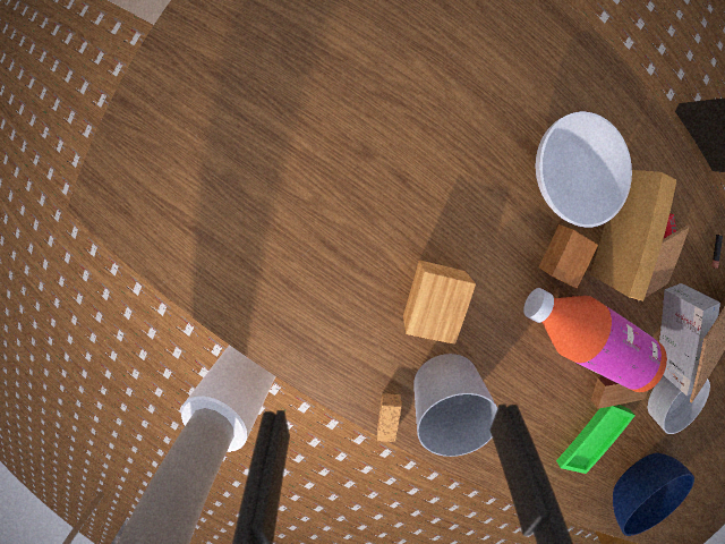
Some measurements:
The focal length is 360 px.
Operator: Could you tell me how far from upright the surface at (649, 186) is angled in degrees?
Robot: 0
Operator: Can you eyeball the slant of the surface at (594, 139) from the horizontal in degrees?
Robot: 51
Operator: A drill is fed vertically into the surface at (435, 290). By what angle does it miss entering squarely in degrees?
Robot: 0
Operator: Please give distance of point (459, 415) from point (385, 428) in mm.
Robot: 82
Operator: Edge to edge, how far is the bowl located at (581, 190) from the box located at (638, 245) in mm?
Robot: 13
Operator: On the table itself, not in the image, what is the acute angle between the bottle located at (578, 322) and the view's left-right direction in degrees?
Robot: 26
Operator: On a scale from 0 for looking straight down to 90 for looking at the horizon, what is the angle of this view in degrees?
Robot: 16
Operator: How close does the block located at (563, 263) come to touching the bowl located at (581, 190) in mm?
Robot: 7
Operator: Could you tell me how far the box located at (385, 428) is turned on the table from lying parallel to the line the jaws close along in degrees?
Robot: 86
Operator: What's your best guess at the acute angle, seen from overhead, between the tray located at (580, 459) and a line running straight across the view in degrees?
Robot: 65
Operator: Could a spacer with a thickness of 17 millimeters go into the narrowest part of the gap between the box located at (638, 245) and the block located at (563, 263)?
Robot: Yes
